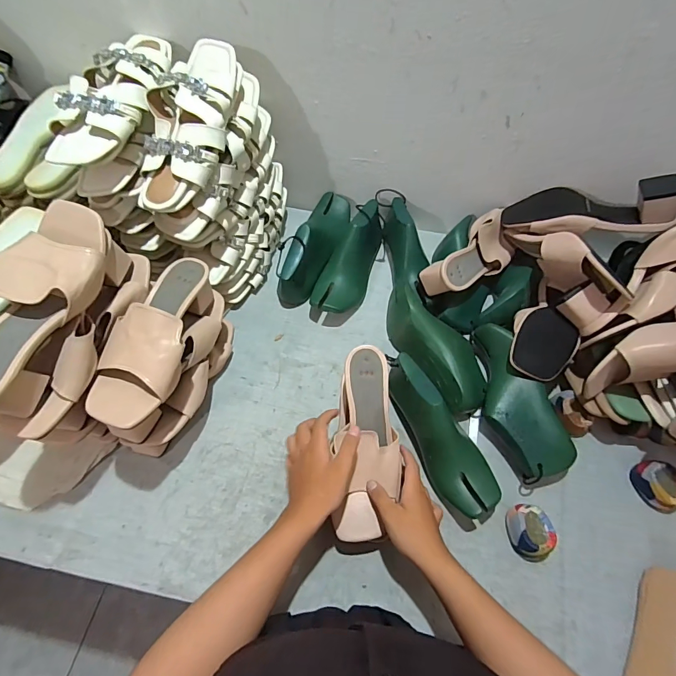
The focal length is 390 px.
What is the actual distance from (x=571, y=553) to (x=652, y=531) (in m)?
0.115

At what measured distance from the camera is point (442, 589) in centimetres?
39.8

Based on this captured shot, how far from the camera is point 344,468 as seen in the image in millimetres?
428

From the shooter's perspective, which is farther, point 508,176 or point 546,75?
point 508,176

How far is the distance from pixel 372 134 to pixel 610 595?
72.7cm

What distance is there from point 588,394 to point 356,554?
0.392 meters

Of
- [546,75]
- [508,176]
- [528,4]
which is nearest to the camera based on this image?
[528,4]

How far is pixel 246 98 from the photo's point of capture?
546mm

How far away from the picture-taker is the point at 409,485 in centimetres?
47.5

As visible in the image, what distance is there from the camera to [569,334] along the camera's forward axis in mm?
573

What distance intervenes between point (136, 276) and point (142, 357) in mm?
130

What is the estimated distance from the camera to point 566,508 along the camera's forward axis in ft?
1.775

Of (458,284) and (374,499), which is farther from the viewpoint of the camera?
(458,284)

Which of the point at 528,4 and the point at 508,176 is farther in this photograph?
the point at 508,176

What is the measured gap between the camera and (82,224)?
0.438 meters

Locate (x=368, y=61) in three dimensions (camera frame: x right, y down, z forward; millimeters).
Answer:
(42, -379, 537)

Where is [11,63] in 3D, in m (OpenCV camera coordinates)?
(-0.537, -0.451, 0.644)

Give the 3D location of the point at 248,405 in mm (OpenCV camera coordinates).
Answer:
(-138, 104, 604)

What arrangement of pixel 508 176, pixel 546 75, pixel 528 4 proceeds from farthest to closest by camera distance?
pixel 508 176 → pixel 546 75 → pixel 528 4

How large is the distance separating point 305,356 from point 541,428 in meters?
0.363

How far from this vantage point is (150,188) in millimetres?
492

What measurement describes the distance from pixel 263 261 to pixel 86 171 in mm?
279

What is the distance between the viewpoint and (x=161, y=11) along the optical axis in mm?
530
